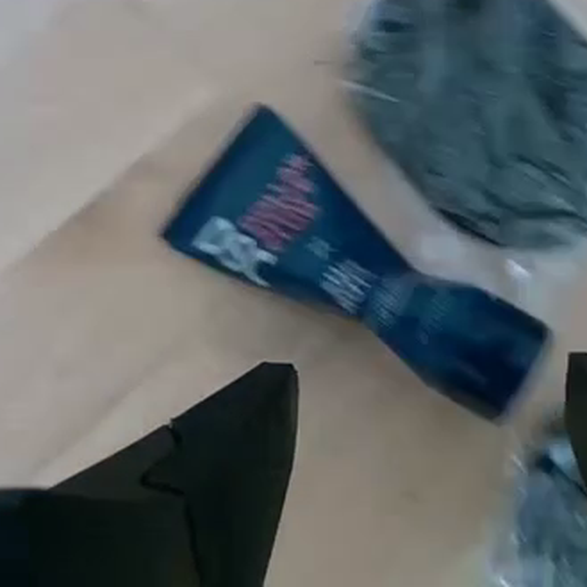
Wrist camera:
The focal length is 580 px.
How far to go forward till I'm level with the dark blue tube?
2.9 centimetres
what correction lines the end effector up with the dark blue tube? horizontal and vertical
left 1.5 centimetres; up 0.9 centimetres
